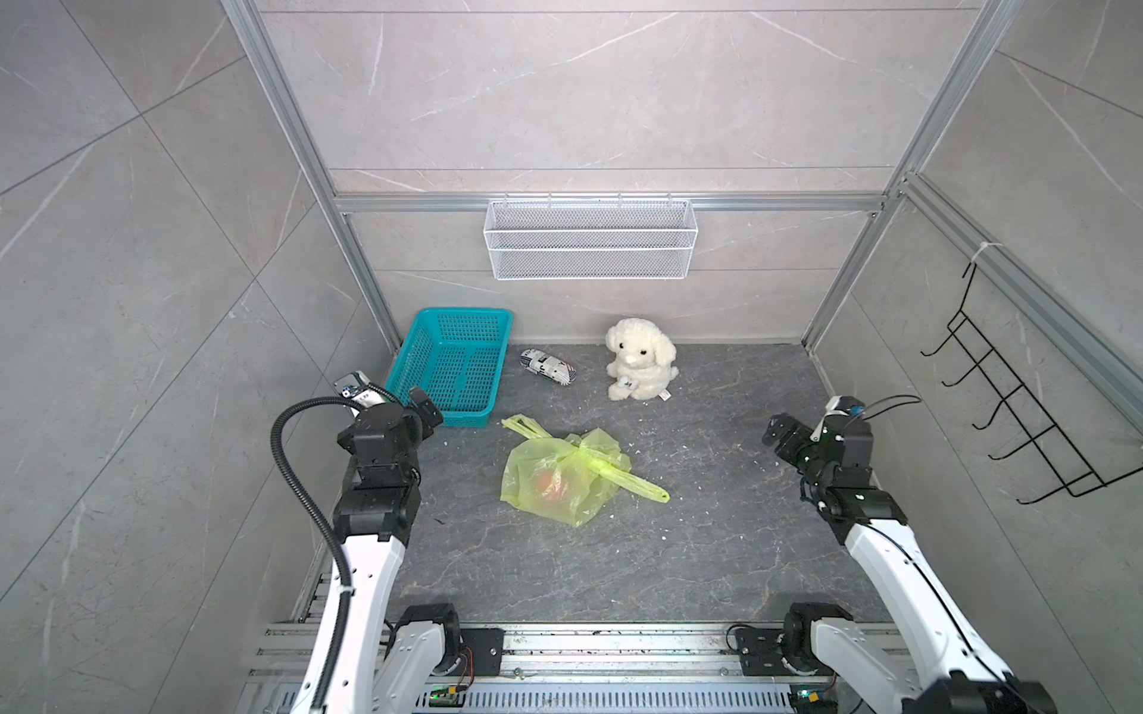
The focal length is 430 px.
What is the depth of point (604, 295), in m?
1.140
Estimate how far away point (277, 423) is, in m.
0.488
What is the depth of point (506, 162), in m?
0.885
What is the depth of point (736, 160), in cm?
88.3
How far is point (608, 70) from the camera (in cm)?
75.8
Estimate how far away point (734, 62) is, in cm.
74.9
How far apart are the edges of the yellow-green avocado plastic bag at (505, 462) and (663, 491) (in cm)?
32.4
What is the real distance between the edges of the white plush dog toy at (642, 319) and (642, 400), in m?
0.223
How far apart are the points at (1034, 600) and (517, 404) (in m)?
0.997
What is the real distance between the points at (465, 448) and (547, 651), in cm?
45.9
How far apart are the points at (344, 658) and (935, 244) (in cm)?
112.6
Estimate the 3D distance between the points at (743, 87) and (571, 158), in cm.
33.6
